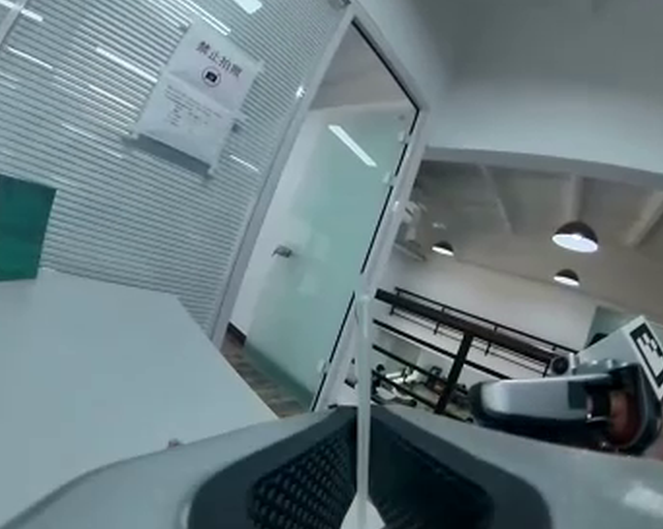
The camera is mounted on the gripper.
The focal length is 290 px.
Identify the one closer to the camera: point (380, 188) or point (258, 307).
point (380, 188)
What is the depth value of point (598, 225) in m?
~4.02 meters
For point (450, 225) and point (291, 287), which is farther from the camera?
point (450, 225)
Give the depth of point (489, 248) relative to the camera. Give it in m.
~5.47 meters
